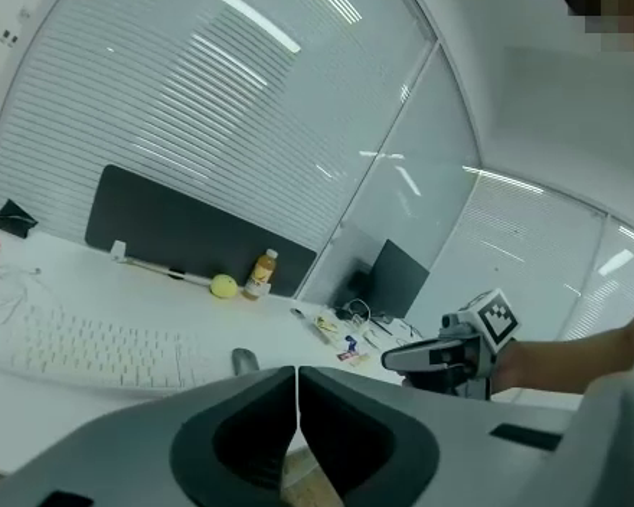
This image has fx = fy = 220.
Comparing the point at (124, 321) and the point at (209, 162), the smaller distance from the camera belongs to the point at (124, 321).
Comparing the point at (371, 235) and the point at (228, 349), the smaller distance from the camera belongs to the point at (228, 349).
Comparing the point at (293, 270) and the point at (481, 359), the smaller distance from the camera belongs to the point at (481, 359).
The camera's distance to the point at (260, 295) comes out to 750 millimeters.
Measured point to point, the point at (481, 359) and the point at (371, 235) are 922 millimeters apart.
